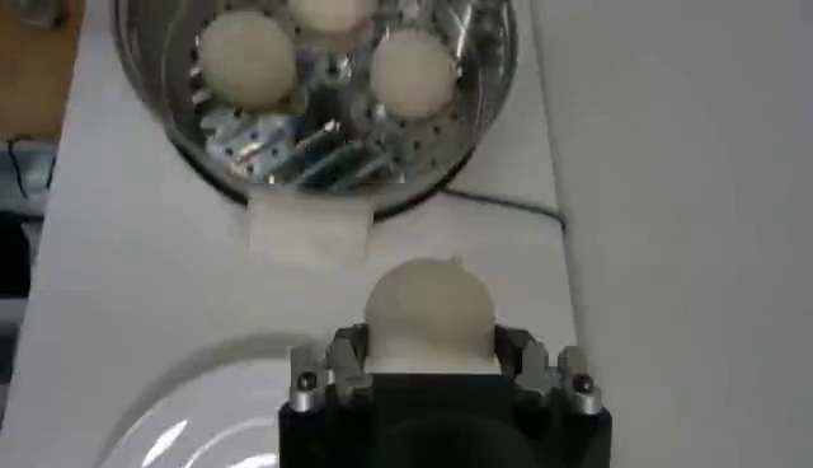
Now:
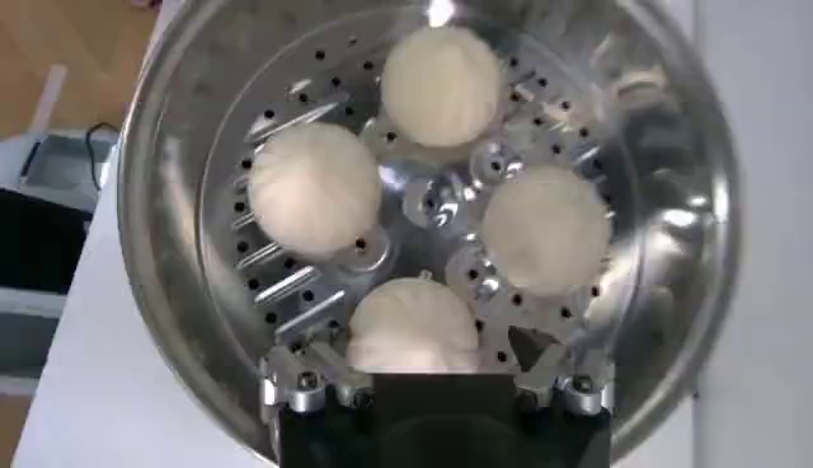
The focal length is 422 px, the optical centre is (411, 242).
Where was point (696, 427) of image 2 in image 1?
[569, 251]
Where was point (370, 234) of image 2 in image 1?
[292, 92]
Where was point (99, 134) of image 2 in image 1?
[20, 145]
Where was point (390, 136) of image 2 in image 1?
[297, 30]
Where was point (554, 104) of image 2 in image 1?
[410, 3]
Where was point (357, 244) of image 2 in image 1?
[284, 101]
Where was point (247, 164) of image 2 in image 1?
[194, 55]
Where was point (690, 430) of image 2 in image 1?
[565, 254]
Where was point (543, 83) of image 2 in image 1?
out of view
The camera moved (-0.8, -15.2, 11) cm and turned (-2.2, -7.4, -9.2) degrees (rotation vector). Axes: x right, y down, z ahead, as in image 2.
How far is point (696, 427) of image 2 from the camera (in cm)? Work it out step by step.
Same point in image 1: (569, 251)
Lens distortion: small
Without the rotation = (569, 251) rotated by (2.2, 7.4, 9.2) degrees = (632, 266)
Parallax in y = 266 - 427 = -161 px
Pixels from centre = 266 - 242 = 24 px
Depth = (focal length × move down - pixels from centre × move ahead) / parallax = (422 × (-15.2) - 24 × 11) / (-161) = (-6414.4 - 264) / (-161) = -6678.4 / (-161) = 41.5 cm
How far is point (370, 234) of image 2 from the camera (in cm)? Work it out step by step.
Same point in image 1: (292, 92)
Lens distortion: small
Without the rotation = (292, 92) rotated by (2.2, 7.4, 9.2) degrees = (374, 65)
Parallax in y = 65 - 234 = -169 px
Pixels from centre = 65 - 242 = -177 px
Depth = (focal length × move down - pixels from centre × move ahead) / parallax = (422 × (-15.2) - (-177) × 11) / (-169) = (-6414.4 - (-1947)) / (-169) = -4467.4 / (-169) = 26.4 cm
